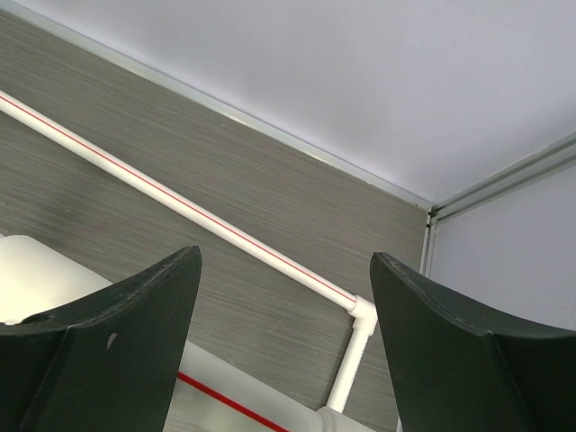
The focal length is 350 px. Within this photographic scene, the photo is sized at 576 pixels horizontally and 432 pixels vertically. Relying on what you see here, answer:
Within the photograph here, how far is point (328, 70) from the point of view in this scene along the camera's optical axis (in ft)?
1.743

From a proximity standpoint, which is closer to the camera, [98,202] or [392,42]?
[392,42]

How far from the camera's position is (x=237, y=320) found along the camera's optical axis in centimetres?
52.0

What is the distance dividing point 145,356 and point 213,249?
1.496 ft

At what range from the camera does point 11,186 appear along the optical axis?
18.97 inches

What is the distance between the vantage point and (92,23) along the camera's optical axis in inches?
22.88

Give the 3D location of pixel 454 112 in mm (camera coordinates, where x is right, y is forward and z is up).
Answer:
(251, 533, 158)

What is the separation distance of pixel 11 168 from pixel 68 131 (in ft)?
0.299

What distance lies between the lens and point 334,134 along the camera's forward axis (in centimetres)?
65.1

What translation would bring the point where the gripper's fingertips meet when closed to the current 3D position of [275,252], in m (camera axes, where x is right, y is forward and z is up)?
(-0.018, 0.404, -0.040)

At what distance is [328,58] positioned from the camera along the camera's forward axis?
1.681ft

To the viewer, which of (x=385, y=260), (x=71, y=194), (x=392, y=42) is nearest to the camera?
(x=385, y=260)

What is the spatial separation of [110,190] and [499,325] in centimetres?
55.2

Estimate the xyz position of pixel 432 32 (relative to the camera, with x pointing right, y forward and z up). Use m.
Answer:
(0.179, 0.437, 0.229)

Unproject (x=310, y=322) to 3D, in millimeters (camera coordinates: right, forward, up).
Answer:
(33, 555, -168)

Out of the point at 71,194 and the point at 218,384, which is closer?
the point at 218,384

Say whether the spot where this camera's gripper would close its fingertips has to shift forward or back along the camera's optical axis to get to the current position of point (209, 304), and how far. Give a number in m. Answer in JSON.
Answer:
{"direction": "forward", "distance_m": 0.366}

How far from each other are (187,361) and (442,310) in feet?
0.337

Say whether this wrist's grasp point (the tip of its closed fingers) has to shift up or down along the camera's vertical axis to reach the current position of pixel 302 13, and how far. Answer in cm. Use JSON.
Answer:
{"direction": "up", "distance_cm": 28.5}

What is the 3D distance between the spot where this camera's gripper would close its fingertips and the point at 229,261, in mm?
411

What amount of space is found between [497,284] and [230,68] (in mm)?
550

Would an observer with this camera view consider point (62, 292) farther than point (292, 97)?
No

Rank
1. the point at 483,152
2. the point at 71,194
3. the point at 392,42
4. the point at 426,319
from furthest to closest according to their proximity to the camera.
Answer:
the point at 483,152, the point at 71,194, the point at 392,42, the point at 426,319

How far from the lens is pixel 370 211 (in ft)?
2.188

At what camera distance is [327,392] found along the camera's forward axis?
52.7 centimetres

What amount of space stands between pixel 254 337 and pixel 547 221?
1.514ft

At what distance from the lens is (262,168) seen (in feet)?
2.038
